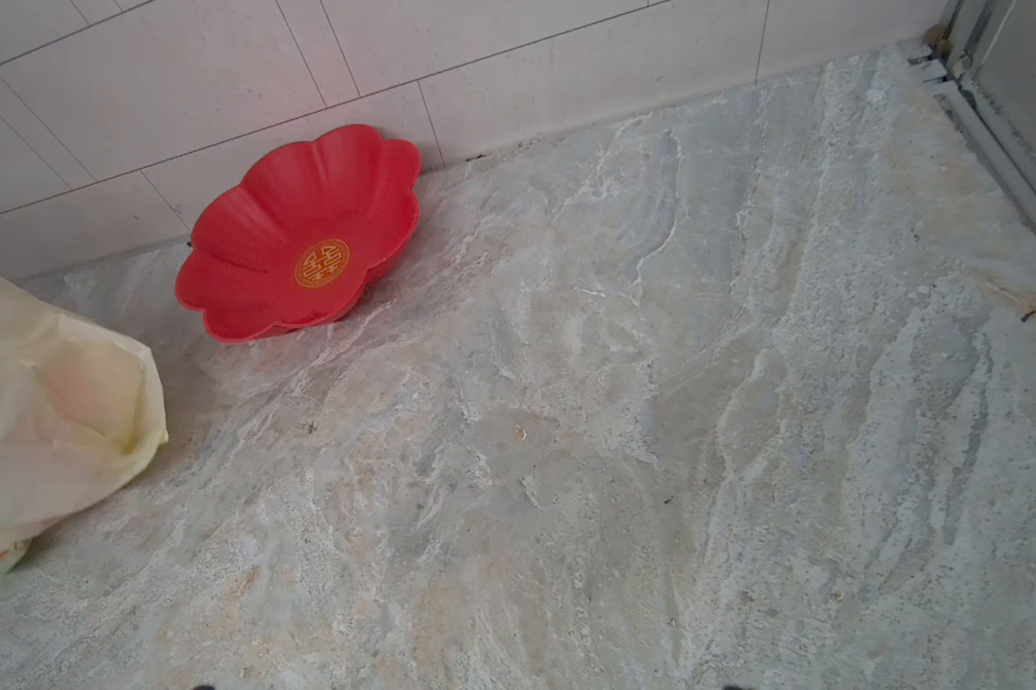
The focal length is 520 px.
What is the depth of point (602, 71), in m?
0.49
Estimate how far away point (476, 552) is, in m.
0.35
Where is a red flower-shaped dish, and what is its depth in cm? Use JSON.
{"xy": [306, 232], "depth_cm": 55.6}
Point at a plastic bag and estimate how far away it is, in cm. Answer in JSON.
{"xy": [31, 433], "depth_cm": 38.6}
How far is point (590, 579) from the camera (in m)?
0.32
